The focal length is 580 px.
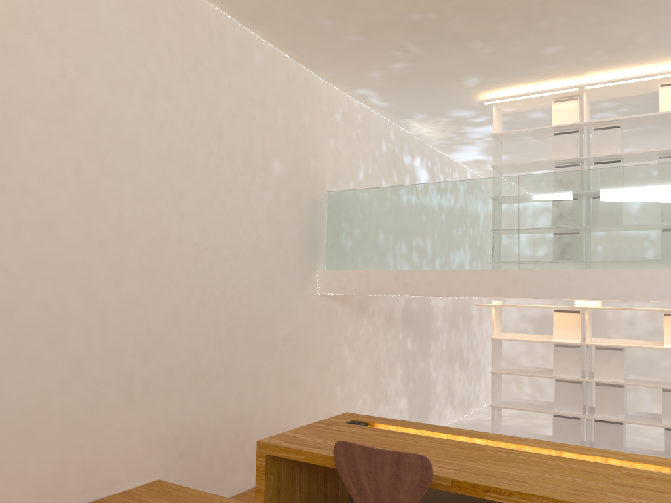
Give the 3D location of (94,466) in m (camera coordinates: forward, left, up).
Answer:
(3.39, 1.41, -1.26)

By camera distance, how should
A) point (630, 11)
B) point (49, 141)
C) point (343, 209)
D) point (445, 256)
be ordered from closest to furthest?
point (49, 141) → point (630, 11) → point (445, 256) → point (343, 209)

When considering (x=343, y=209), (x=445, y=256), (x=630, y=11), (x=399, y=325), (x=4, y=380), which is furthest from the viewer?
(x=399, y=325)

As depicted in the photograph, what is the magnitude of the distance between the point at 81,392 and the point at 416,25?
11.6 ft

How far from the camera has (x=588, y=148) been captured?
565cm

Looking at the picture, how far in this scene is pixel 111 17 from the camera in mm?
3555

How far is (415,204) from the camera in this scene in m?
5.14

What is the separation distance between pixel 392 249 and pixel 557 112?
220 cm

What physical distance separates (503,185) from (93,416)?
344 cm

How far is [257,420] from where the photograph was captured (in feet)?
15.4

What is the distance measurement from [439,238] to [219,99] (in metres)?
2.14

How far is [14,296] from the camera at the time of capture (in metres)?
3.01

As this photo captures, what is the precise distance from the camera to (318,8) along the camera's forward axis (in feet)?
14.3

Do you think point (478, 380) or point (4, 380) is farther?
point (478, 380)

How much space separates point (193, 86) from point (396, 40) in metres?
1.75

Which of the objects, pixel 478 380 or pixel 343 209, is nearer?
pixel 343 209

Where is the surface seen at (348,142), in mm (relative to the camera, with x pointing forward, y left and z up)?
(6022, -132, 1131)

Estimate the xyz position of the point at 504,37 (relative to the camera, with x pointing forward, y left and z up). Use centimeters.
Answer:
(462, -134, 171)

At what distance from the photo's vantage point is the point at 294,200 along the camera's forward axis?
5.17 metres

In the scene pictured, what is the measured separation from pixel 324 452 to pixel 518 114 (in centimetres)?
528

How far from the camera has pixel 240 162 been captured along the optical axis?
4.56 metres

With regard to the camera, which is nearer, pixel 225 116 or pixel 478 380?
pixel 225 116

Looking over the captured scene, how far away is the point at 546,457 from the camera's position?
7.55 ft
